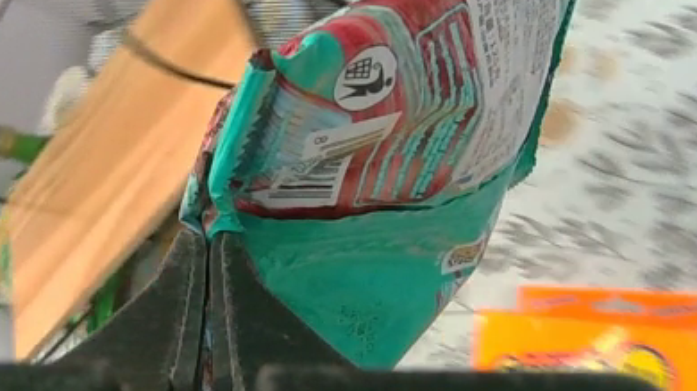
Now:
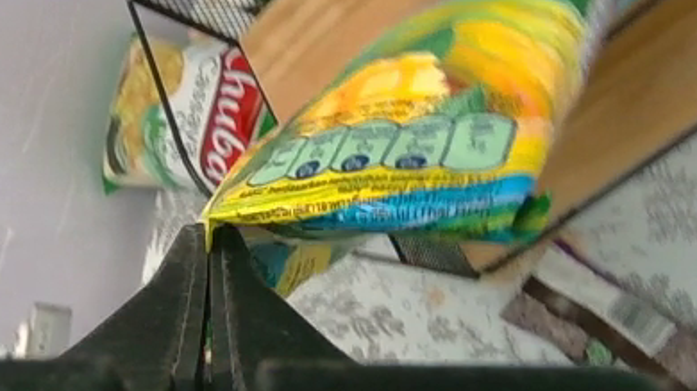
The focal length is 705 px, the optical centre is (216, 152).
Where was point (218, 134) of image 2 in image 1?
hidden
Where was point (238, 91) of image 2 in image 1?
hidden
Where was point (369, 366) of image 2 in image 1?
on the gripper
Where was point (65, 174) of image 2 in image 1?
out of view
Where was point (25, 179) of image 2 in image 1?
out of view
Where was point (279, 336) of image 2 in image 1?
on the gripper
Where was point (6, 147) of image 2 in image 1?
out of view
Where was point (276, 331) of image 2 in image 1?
on the gripper
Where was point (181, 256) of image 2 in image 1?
on the gripper
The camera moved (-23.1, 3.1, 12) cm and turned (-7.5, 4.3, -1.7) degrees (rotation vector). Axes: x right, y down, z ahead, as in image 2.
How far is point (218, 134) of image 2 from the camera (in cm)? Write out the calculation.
Match in image 1: hidden, so can't triangulate
Depth ≈ 57.9 cm
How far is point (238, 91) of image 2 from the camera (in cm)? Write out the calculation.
Match in image 1: hidden, so can't triangulate
Depth ≈ 57.2 cm
